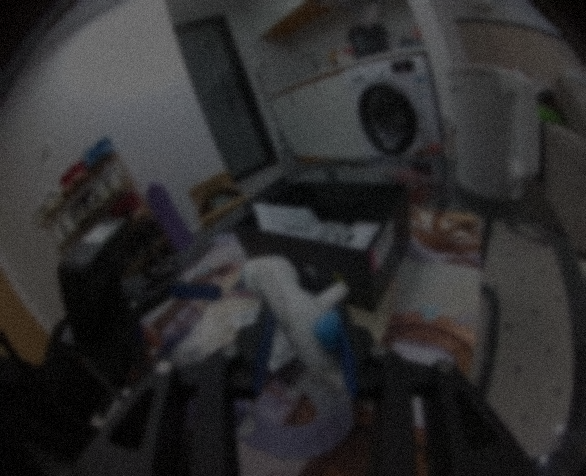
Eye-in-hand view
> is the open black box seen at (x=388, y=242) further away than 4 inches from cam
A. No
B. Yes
B
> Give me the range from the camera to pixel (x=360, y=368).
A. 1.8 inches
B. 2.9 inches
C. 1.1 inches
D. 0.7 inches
B
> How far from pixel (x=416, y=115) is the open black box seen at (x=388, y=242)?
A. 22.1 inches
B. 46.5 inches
B
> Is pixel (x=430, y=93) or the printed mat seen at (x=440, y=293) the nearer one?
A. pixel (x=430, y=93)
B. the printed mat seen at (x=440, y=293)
B
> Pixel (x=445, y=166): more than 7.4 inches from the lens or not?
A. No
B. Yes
B
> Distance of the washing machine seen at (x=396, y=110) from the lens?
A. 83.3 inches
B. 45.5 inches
B
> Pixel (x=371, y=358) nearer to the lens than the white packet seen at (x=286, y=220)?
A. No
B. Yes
B
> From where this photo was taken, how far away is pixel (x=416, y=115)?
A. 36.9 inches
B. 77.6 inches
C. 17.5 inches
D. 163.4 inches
A
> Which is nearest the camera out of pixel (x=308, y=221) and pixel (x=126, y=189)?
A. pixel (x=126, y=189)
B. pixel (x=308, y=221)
B
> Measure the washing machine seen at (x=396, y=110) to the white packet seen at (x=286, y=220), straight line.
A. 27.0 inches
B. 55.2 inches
B
